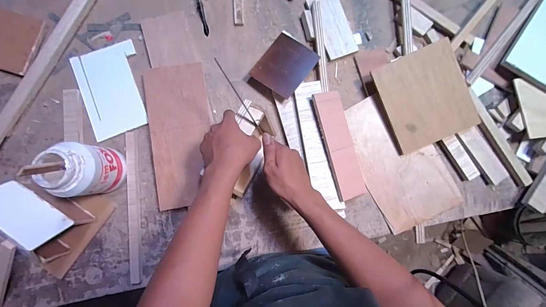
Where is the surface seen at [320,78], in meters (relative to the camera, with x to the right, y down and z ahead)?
(0.110, -0.172, 0.602)

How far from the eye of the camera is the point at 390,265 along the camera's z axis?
0.36 m

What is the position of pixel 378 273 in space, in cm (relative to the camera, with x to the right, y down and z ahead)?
(14.4, 16.4, 35.9)

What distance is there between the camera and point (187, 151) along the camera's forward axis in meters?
0.57

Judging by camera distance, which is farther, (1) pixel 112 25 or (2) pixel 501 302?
(2) pixel 501 302

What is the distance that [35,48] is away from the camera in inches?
23.30

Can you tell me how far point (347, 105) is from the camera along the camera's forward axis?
608mm

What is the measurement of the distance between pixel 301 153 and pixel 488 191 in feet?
1.48

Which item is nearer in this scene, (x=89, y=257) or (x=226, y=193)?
(x=226, y=193)

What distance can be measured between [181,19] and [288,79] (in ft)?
0.96

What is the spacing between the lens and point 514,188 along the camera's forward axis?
614 mm

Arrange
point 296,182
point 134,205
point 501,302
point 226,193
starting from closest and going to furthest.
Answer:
1. point 226,193
2. point 296,182
3. point 134,205
4. point 501,302

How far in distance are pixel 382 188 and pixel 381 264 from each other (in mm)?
269

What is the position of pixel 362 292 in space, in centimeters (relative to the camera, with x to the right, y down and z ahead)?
(10.9, 17.0, 32.2)

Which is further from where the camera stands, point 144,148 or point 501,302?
point 501,302

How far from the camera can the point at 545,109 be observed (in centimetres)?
58.8

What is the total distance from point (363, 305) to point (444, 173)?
0.42m

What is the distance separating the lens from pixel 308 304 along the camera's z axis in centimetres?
31.1

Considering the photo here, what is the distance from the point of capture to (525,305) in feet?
3.17

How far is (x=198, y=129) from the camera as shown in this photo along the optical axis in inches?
22.63

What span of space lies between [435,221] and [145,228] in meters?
0.66

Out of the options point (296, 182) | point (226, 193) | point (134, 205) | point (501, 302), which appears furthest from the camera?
point (501, 302)

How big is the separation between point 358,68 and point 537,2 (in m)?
0.47
